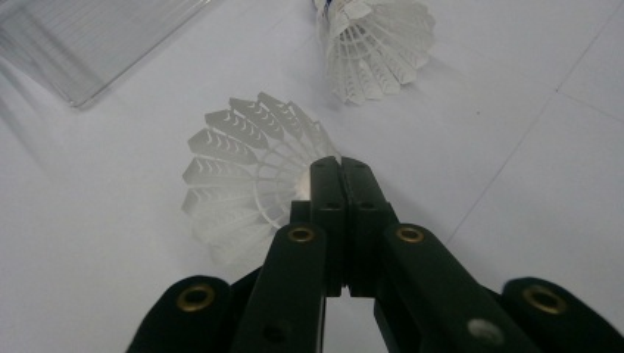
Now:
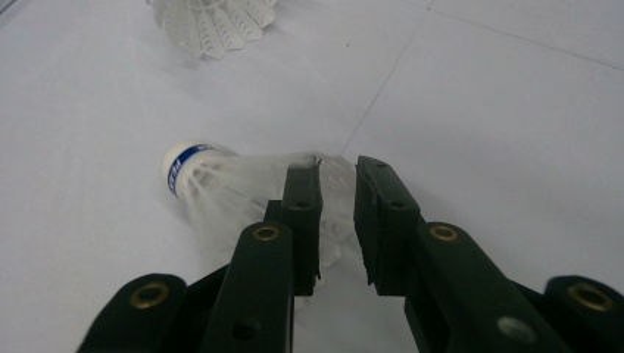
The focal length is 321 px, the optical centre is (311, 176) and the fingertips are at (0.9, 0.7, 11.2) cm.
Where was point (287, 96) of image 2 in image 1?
[420, 151]
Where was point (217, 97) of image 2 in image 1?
[356, 141]
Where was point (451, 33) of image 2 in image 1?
[576, 116]
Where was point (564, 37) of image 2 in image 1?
out of view
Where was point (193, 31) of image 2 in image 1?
[341, 78]
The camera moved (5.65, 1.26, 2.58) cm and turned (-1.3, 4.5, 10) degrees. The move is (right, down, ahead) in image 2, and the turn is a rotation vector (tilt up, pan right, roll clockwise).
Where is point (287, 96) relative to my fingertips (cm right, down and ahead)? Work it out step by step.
Match in image 1: (420, 151)
Lens distortion: small
Corrected for the turn = (420, 151) rotated by (1.3, -4.5, -10) degrees = (386, 128)
Parallax in x = 386 - 287 = 99 px
Pixels from centre = 386 - 311 = 75 px
Depth = (focal length × move right - pixels from centre × move ahead) / parallax = (321 × 5.65 - 75 × 2.58) / 99 = (1813.65 - 193.5) / 99 = 1620.15 / 99 = 16.4 cm
Right of the camera = (x - centre x) × depth / focal length = (287 - 311) × 16.4 / 321 = -1.2 cm
Down from the camera = (y - centre y) × depth / focal length = (96 - 176) × 16.4 / 321 = -4.1 cm
Offset = (right, down, depth) - fingertips = (-1.2, -4.1, 16.4) - (0.9, 0.7, 11.2) = (-2.1, -4.8, 5.2) cm
Between the fingers? no
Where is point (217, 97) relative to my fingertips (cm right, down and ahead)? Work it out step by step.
Match in image 1: (356, 141)
Lens distortion: small
Corrected for the turn = (356, 141) rotated by (1.3, -4.5, -10) degrees = (323, 129)
Parallax in x = 323 - 217 = 106 px
Pixels from centre = 323 - 311 = 12 px
Depth = (focal length × move right - pixels from centre × move ahead) / parallax = (321 × 5.65 - 12 × 2.58) / 106 = (1813.65 - 30.96) / 106 = 1782.69 / 106 = 16.8 cm
Right of the camera = (x - centre x) × depth / focal length = (217 - 311) × 16.8 / 321 = -4.9 cm
Down from the camera = (y - centre y) × depth / focal length = (97 - 176) × 16.8 / 321 = -4.1 cm
Offset = (right, down, depth) - fingertips = (-4.9, -4.1, 16.8) - (0.9, 0.7, 11.2) = (-5.8, -4.8, 5.6) cm
Between the fingers? no
